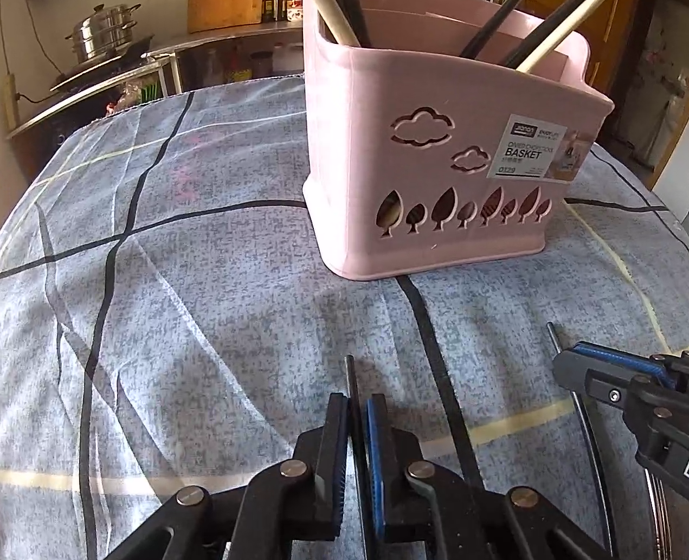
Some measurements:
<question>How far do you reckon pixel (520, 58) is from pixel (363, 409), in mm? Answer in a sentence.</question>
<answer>Pixel (520, 58) and pixel (363, 409) are 161 millimetres apart.</answer>
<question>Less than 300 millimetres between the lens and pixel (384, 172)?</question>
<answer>Yes.</answer>
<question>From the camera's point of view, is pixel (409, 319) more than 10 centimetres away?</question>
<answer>Yes.</answer>
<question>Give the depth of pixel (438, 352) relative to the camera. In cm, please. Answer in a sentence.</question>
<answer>Pixel (438, 352) is at a depth of 13.9 centimetres.</answer>
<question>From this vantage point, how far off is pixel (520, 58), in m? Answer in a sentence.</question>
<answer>Seen from the camera, pixel (520, 58) lies at a depth of 0.103 metres.</answer>
